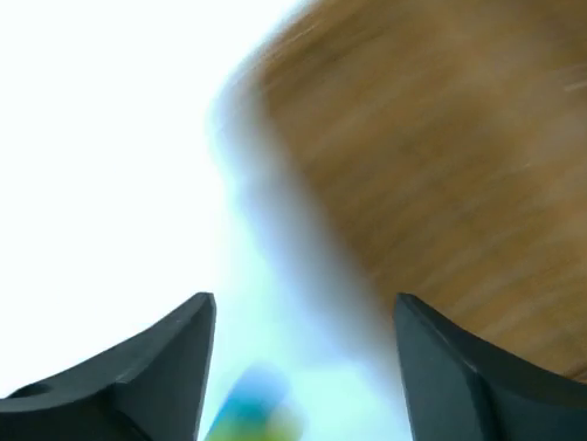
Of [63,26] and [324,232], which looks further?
[63,26]

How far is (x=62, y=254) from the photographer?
15.19 inches

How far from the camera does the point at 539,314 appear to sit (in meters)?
0.28

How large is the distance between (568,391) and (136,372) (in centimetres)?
7.3

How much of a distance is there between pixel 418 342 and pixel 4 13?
1.368 ft

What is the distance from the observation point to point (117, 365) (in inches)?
3.43

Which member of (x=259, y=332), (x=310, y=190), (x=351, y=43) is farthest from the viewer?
(x=259, y=332)

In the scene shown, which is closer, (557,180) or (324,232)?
(557,180)

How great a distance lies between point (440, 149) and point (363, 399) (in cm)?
18.2

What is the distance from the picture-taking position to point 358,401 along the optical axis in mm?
325

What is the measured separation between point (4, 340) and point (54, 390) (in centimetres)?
41.6

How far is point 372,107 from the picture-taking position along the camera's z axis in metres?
0.29

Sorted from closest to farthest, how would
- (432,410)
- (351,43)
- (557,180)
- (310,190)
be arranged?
(432,410)
(557,180)
(351,43)
(310,190)

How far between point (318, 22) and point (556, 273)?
20.3 centimetres

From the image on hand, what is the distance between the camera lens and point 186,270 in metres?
0.35

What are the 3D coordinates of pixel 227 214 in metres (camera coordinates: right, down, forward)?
(-0.048, -0.004, 0.338)

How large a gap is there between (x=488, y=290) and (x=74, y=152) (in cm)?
32.4

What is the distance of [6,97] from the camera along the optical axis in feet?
1.26

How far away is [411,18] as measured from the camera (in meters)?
0.28

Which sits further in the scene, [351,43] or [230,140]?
[230,140]

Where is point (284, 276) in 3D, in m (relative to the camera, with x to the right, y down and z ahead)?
(-0.006, 0.040, 0.330)

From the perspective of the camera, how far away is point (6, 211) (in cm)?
39.8

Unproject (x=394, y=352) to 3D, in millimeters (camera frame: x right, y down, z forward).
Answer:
(70, 92, 313)
